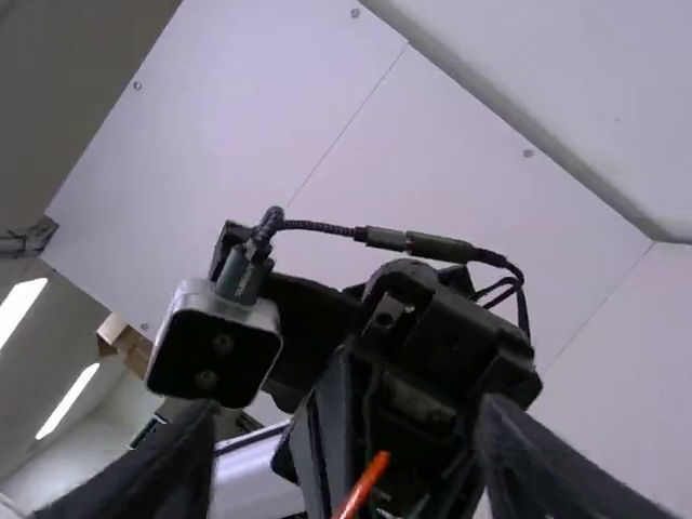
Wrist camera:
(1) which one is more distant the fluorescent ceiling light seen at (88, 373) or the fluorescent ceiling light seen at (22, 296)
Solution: The fluorescent ceiling light seen at (88, 373)
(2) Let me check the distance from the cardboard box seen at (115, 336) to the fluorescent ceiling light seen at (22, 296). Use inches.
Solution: 23.8in
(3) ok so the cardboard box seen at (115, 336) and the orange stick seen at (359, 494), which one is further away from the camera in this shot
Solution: The cardboard box
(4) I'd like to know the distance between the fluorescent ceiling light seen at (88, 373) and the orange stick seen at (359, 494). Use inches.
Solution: 196.7in
